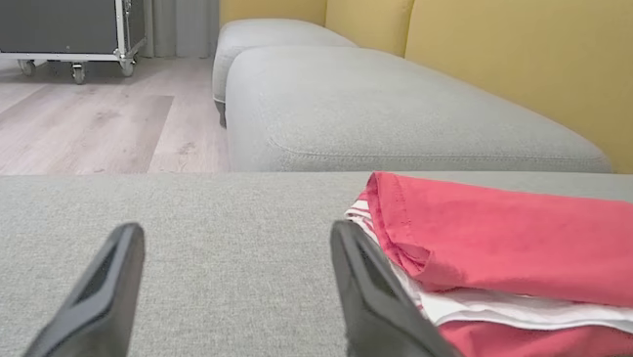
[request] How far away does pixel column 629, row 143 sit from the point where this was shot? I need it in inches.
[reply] 32.6 in.
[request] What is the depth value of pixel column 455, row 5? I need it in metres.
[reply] It's about 1.413 m away.
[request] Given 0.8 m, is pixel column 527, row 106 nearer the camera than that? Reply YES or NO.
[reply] NO
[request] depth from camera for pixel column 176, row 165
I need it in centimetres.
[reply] Its depth is about 148.4 cm.
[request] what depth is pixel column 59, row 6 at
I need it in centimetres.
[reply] It's 229.6 cm away.
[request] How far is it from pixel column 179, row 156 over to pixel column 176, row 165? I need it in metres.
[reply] Close to 0.096 m.
